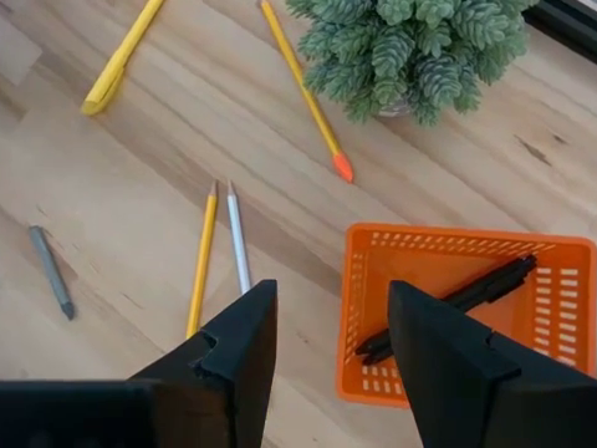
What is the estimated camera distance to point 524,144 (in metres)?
0.309

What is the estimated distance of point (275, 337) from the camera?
0.099 m

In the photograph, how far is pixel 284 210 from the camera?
0.328 metres

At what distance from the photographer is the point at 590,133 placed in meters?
0.304

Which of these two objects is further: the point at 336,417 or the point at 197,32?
the point at 197,32

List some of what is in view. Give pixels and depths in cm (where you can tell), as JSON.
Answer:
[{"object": "white pencil", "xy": [236, 239], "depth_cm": 32.6}, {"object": "potted plant", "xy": [409, 46], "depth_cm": 21.5}, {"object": "orange bin", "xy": [467, 310]}, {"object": "desk", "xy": [91, 198], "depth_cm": 35.1}, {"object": "yellow pencil", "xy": [200, 259], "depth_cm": 33.0}]

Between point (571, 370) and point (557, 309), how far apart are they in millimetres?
251

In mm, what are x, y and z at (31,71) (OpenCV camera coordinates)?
(-247, -141, 372)

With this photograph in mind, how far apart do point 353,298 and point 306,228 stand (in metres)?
0.072

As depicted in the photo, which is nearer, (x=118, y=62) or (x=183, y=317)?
(x=183, y=317)

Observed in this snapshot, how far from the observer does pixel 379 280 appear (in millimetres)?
312

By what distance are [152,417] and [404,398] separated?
25.0cm

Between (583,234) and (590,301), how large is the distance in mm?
75

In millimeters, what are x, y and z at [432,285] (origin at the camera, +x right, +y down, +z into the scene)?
(102, 47, 306)

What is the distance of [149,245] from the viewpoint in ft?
1.114

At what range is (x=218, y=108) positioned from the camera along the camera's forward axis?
34.4 centimetres

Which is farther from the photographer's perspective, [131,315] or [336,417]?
[131,315]

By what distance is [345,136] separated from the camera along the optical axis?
328 millimetres
